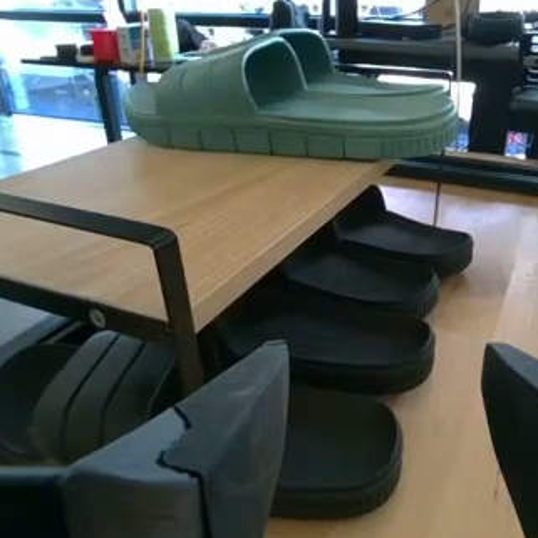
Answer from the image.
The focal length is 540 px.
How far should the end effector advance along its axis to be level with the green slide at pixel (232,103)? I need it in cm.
Roughly 28.5 centimetres ahead of the tips.
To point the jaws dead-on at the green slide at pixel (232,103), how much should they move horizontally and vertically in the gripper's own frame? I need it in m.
The sideways and vertical offset from the gripper's axis to the green slide at pixel (232,103) is 0.084 metres left and 0.040 metres up.
